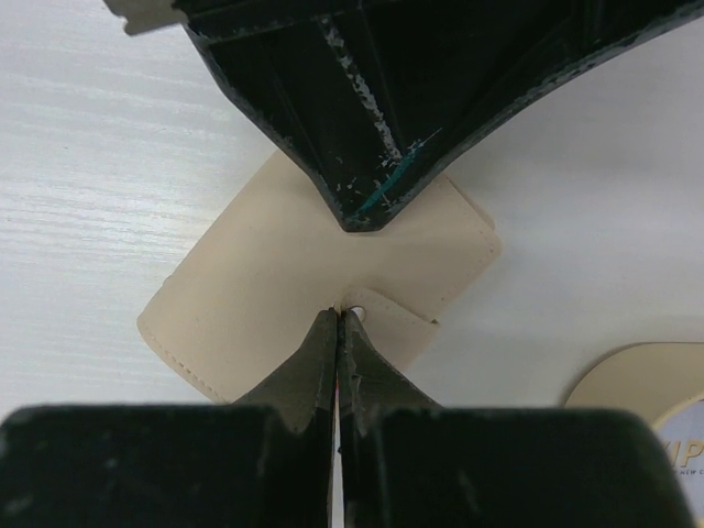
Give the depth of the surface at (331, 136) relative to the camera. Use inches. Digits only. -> 4.3
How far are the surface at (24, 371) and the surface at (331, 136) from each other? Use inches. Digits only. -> 5.6
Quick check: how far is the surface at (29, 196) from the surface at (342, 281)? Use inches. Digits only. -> 4.1
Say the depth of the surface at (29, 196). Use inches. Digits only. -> 5.9
